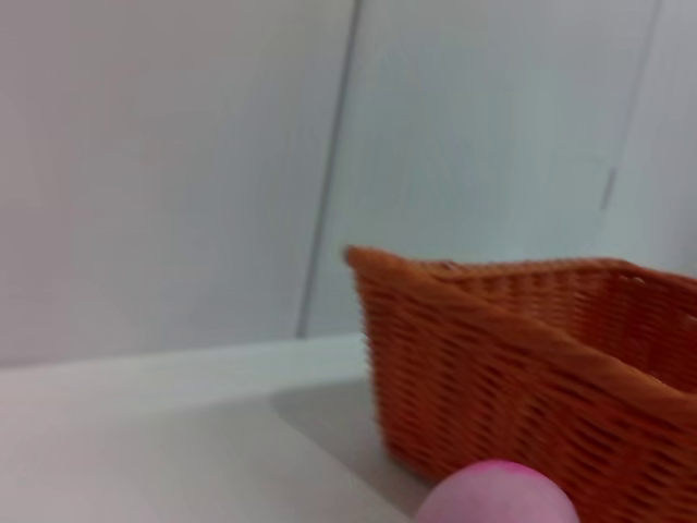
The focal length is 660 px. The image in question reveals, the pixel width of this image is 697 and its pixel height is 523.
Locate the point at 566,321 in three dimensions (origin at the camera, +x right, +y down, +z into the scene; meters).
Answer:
(0.179, 0.046, 0.529)

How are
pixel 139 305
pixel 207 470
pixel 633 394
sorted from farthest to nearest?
pixel 139 305 > pixel 207 470 > pixel 633 394

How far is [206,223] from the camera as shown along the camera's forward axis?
1.497 ft

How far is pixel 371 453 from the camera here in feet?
1.26

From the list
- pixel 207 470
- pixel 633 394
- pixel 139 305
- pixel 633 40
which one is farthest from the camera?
pixel 633 40

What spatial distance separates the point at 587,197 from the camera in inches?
29.18

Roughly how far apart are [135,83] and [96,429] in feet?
0.65

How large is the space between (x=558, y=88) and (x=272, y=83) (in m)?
0.32

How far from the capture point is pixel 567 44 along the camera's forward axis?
62.9 centimetres

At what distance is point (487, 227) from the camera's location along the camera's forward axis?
2.123 ft

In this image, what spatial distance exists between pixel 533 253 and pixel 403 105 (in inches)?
10.45

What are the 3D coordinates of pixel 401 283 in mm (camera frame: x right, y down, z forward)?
(29, 9, 318)

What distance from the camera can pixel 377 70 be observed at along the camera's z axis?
0.50 metres

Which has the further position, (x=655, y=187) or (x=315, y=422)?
(x=655, y=187)

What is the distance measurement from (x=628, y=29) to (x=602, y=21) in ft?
0.17

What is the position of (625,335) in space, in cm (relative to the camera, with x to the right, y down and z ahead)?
(23.2, 5.8, 54.6)

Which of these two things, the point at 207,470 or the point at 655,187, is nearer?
the point at 207,470

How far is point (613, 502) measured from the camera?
262 millimetres

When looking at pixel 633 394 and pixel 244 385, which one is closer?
pixel 633 394

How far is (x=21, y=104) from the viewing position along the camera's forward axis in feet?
1.17

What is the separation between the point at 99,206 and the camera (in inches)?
15.84

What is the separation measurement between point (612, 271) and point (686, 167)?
428 mm

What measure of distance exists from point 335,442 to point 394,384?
0.210 ft
